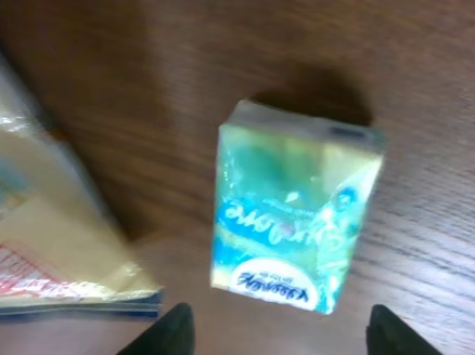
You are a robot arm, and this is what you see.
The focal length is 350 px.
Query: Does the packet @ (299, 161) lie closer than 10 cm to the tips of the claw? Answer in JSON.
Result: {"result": true}
